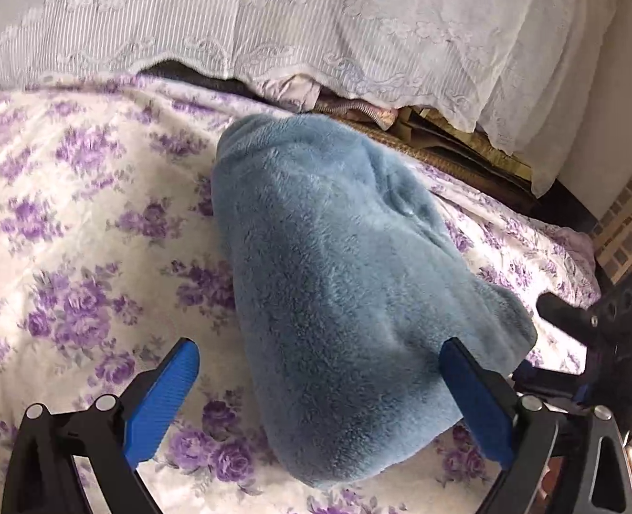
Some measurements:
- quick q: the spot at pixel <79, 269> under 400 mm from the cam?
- yes
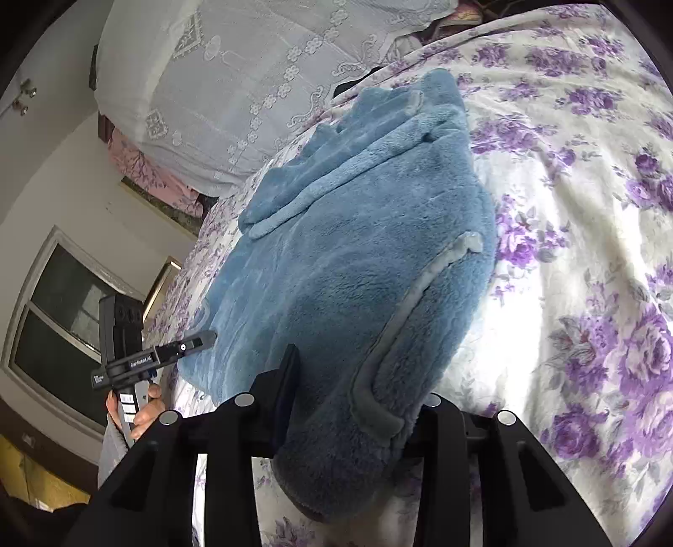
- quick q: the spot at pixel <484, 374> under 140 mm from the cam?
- yes
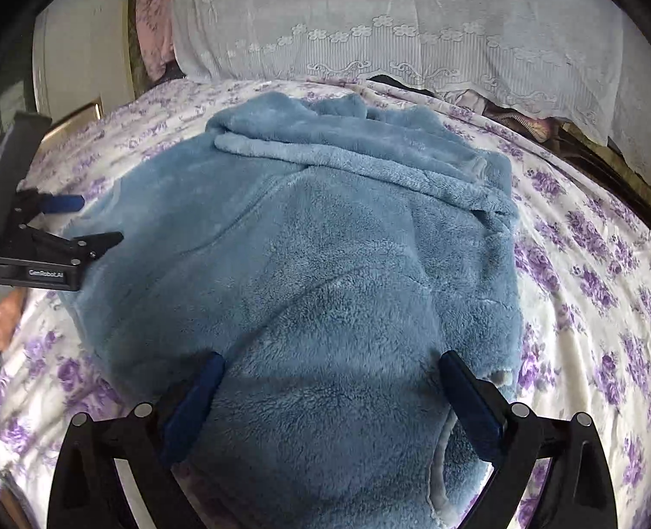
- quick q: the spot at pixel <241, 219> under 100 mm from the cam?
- no
